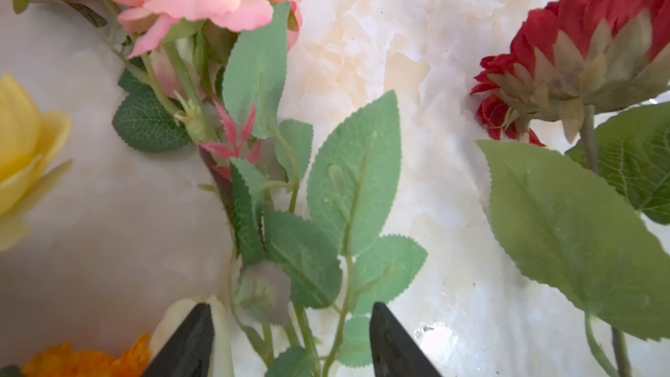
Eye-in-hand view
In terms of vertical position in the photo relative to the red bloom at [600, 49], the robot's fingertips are further down.
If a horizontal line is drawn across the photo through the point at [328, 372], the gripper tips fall above it.
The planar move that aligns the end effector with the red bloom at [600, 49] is 5.3 inches to the right and 2.7 inches up.
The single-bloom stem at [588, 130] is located 6.7 inches from the end effector's fingertips.
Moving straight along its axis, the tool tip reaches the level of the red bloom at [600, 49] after 2.9 inches.
